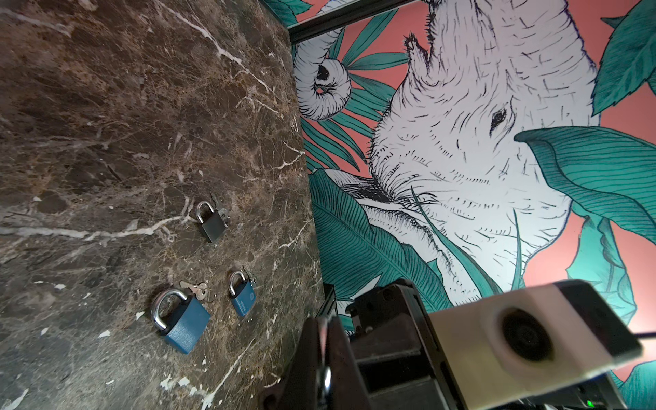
The camera's distance to pixel (x=162, y=215) comes out to 25.9cm.
Pixel (x=544, y=351) and pixel (x=564, y=181) are 62.5cm apart.
The camera's distance to pixel (x=149, y=344) comes out to 23.7cm.
Pixel (x=347, y=298) is at a depth of 75.1cm.
Relative to the camera, pixel (x=389, y=221) sits at a depth of 66.7cm.
From the lens, pixel (x=433, y=358) is about 13.6cm away.
